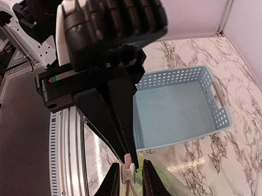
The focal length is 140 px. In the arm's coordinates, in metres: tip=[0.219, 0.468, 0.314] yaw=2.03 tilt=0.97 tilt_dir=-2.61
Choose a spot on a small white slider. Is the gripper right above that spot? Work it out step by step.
Small white slider: at (128, 171)
Spot straight below the gripper: (131, 168)
Gap right in the image ≈ -0.003 m
Gap up in the image ≈ -0.003 m
Image right, in the arm's axes = (cos(yaw), sin(yaw)) = (cos(2.03), sin(2.03)) = (-0.443, 0.896)
Image up, in the arm's axes = (-sin(yaw), cos(yaw)) = (-0.896, -0.443)
Move = gap right * image right + gap up * image up = -0.003 * (-0.443, 0.896) + (-0.003) * (-0.896, -0.443) = (0.004, -0.001) m
Target = tip + move = (0.219, 0.468) + (0.004, -0.001) = (0.223, 0.467) m
Distance to move = sqrt(0.004^2 + (-0.001)^2) = 0.004 m
Lined up (within 0.02 m)? 0.004 < 0.02, so yes
